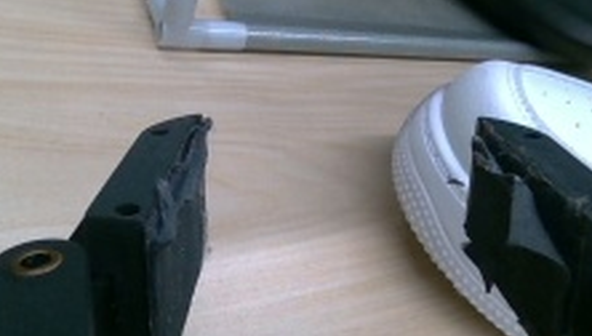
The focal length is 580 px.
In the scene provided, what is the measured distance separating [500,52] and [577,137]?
0.518 feet

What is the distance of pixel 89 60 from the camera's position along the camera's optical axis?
0.207 m

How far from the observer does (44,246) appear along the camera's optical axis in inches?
2.83

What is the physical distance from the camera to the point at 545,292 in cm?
7.7

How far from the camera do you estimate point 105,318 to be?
7.4cm

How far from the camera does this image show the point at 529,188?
84mm

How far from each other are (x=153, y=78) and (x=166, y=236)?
0.478ft

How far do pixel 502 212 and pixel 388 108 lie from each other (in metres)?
0.165

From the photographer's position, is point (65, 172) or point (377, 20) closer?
point (65, 172)

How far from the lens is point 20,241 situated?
0.493 ft

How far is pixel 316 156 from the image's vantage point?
21.3cm

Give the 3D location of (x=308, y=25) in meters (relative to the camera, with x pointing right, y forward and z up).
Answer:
(0.005, 0.254, 0.064)

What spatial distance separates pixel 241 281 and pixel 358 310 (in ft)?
0.117

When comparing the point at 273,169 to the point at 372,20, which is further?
the point at 372,20

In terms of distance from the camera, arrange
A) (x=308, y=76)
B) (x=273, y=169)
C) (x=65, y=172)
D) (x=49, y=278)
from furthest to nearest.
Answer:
(x=308, y=76)
(x=273, y=169)
(x=65, y=172)
(x=49, y=278)

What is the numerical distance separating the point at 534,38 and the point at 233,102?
18.6 centimetres

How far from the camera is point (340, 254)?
7.24 inches

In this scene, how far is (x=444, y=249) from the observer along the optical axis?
17.5 centimetres

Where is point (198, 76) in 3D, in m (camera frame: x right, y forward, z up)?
(-0.038, 0.221, 0.036)

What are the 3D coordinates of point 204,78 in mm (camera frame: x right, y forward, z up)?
(-36, 222, 35)

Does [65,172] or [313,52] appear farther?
[313,52]

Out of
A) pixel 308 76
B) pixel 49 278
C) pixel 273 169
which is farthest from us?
pixel 308 76

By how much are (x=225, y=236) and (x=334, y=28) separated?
5.02 inches
